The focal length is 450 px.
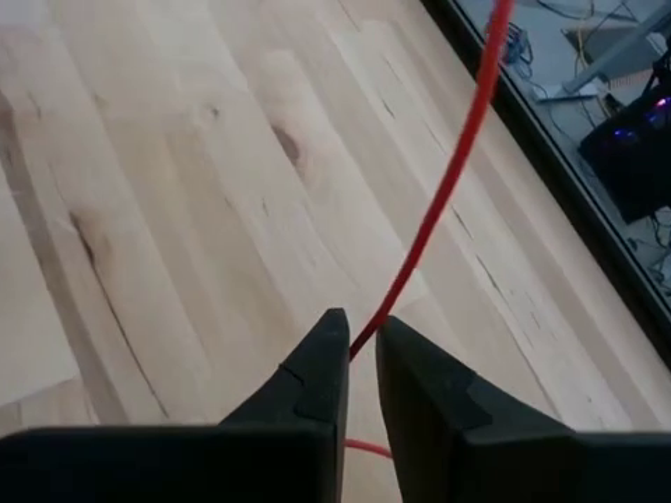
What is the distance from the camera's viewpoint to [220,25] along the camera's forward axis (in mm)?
273

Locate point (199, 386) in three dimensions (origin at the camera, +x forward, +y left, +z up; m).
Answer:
(0.175, 0.053, -0.053)

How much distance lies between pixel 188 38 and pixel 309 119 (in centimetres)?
8.2

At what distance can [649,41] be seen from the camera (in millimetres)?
2139

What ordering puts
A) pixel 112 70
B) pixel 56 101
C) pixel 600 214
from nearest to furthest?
pixel 56 101 → pixel 112 70 → pixel 600 214

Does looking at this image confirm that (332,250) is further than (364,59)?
No

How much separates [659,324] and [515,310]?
14.5 centimetres

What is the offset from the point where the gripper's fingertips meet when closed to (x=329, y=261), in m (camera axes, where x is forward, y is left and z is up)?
(0.124, 0.010, 0.014)

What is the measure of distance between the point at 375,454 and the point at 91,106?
204 millimetres

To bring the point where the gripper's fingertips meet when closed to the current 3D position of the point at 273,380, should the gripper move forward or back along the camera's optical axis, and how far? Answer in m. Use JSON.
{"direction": "back", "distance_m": 0.038}

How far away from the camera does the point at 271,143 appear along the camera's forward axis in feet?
0.821

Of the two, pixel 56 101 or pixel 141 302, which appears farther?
pixel 56 101

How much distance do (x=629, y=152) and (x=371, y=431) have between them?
2.368m

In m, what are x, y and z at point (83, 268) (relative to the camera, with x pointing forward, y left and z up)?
(0.173, 0.099, -0.007)

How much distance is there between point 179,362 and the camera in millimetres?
175

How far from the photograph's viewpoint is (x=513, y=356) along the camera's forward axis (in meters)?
0.268

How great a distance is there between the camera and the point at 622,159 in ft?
6.966

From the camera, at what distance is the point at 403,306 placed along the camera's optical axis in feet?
0.802

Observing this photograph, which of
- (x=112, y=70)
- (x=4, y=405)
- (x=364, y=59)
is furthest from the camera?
(x=364, y=59)

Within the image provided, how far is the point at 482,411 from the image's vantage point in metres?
0.063

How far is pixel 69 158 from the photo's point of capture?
190 millimetres

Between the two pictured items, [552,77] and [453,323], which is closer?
[453,323]

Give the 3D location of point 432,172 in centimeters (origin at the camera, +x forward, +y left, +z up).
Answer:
(31.0, -6.6, 5.4)

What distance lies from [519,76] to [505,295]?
2323 mm

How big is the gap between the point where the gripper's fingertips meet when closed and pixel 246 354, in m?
0.095

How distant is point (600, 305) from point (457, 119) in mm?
175

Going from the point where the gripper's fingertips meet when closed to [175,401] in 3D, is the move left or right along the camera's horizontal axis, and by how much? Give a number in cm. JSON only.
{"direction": "left", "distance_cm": 6.7}
